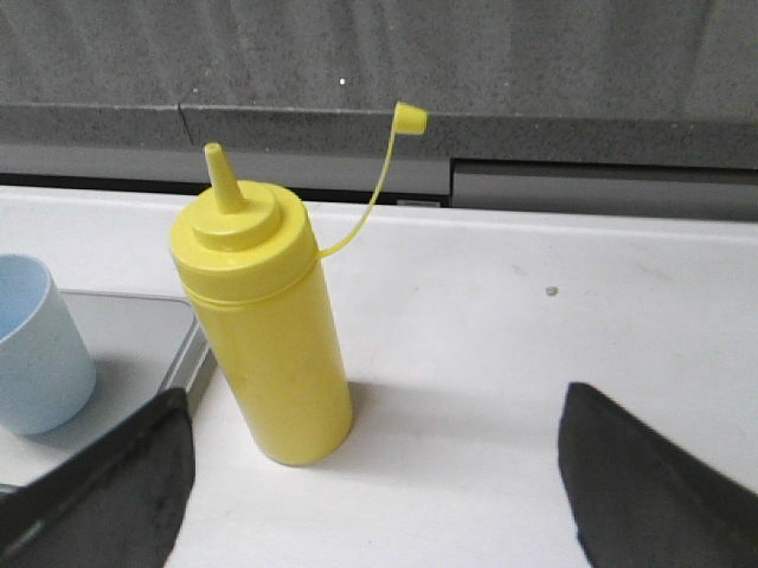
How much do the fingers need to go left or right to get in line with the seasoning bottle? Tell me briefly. Just about 5cm to the left.
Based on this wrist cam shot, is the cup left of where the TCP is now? yes
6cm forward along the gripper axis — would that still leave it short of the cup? yes
